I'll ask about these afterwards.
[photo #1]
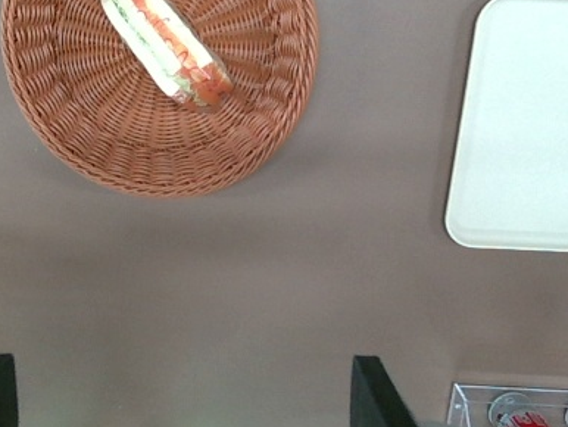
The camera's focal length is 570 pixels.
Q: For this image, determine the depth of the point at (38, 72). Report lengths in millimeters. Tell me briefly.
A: That's 531 mm.
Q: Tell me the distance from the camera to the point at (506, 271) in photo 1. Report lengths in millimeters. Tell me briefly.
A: Approximately 666 mm.
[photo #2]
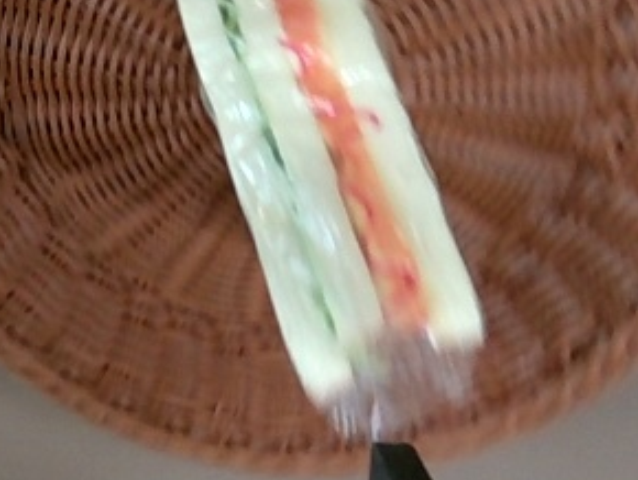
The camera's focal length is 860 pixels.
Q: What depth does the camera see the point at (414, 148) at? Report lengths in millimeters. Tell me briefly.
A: The depth is 229 mm.
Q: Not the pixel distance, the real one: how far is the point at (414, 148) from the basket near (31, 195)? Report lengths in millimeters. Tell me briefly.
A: Close to 167 mm.
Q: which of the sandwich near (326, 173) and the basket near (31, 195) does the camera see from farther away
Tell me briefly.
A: Farther: the basket
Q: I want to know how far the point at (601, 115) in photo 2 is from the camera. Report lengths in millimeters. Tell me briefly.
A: Depth: 313 mm.
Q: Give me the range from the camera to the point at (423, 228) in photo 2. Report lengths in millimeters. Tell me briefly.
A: Somewhere near 225 mm.
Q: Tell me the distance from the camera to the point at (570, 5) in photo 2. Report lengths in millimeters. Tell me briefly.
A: That's 294 mm.
